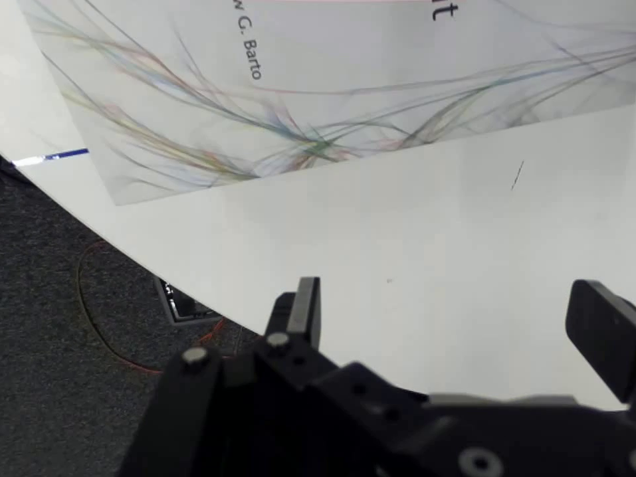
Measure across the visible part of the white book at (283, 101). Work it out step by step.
True span ≈ 23.6 cm
Opposite edges: (68, 101), (633, 101)
Span in the image = 633 − 68 = 565 px
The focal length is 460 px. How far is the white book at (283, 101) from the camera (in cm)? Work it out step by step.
Depth = focal length × true span ÷ span in the image = 460 × 23.6 ÷ 565 = 19.2 cm
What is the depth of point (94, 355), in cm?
122.7
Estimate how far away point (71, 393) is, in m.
1.281
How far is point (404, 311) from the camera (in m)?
0.346
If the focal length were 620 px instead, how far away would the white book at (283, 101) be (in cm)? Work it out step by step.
Depth = focal length × true span ÷ span in the image = 620 × 23.6 ÷ 565 = 25.9 cm
